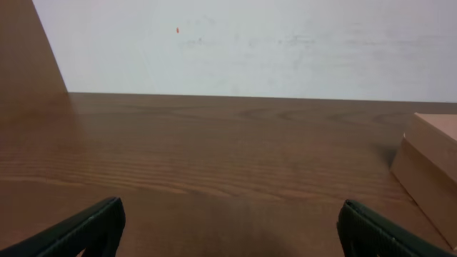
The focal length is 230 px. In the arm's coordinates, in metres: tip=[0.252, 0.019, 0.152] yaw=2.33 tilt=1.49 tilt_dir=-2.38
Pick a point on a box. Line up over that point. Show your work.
Box: at (424, 167)
Going straight down, the gripper lands: below the image
Offset right in the image ~ 0.245 m
Offset up in the image ~ 0.161 m
Image right, in the arm's axes = (cos(yaw), sin(yaw)) = (cos(2.33), sin(2.33)) = (-0.688, 0.725)
Image up, in the arm's axes = (-sin(yaw), cos(yaw)) = (-0.725, -0.688)
Move = offset right * image right + offset up * image up = 0.245 * (-0.688, 0.725) + 0.161 * (-0.725, -0.688) = (-0.285, 0.067) m
Target = tip + move = (0.252, 0.019) + (-0.285, 0.067) = (-0.033, 0.086) m
Distance to move = sqrt((-0.285)**2 + 0.067**2) = 0.293 m
Lined up already (within 0.02 m)? 0.293 >= 0.02, so no
